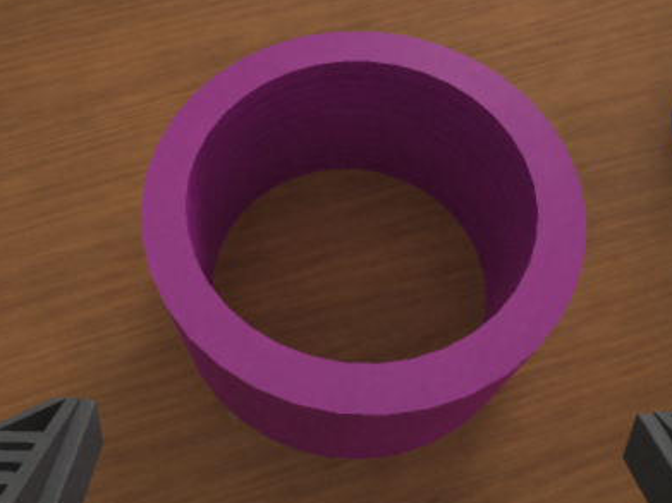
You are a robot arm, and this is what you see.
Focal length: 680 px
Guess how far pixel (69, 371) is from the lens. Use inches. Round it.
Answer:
7in.
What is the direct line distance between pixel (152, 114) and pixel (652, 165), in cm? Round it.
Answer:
15cm.
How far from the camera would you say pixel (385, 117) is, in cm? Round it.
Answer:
19cm.
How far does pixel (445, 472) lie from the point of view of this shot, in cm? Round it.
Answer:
17cm.
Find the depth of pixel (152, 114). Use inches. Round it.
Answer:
9in.
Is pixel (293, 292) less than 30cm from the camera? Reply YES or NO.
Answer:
YES.
